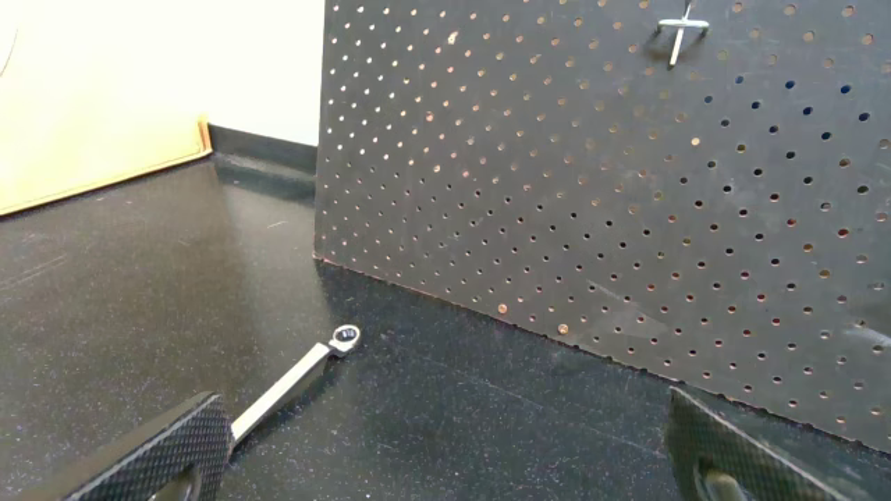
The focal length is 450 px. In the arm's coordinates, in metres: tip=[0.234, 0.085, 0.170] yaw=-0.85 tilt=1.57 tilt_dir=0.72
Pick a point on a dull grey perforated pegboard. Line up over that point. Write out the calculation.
Dull grey perforated pegboard: pixel (623, 201)
Spot straight below the gripper: below the image
Offset right in the image ≈ 0.119 m
Offset up in the image ≈ 0.238 m
Image right, in the arm's axes = (cos(yaw), sin(yaw)) = (cos(-0.85), sin(-0.85)) = (0.660, -0.751)
Image up, in the arm's axes = (-sin(yaw), cos(yaw)) = (0.751, 0.660)
Move = offset right × image right + offset up × image up = 0.119 × (0.660, -0.751) + 0.238 × (0.751, 0.660) = (0.257, 0.068) m
Goal = tip + move = (0.234, 0.085) + (0.257, 0.068) = (0.491, 0.153) m
Distance to move = √(0.257² + 0.068²) = 0.266 m
Already lined up (within 0.02 m)? 0.266 ≥ 0.02, so no
